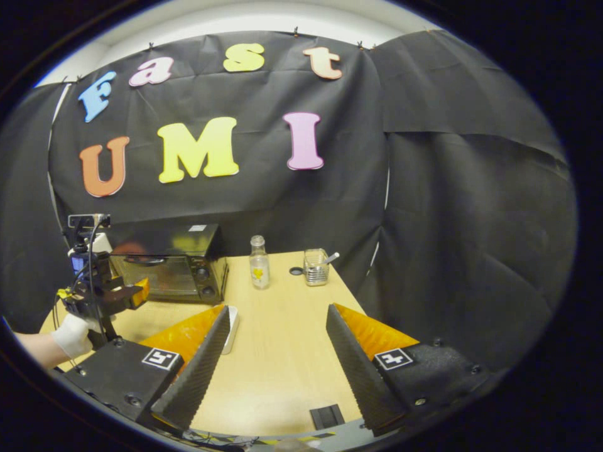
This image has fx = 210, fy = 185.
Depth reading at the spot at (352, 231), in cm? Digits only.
102.0

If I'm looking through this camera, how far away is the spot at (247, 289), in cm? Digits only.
60.3

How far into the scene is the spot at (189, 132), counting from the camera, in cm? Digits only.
67.3

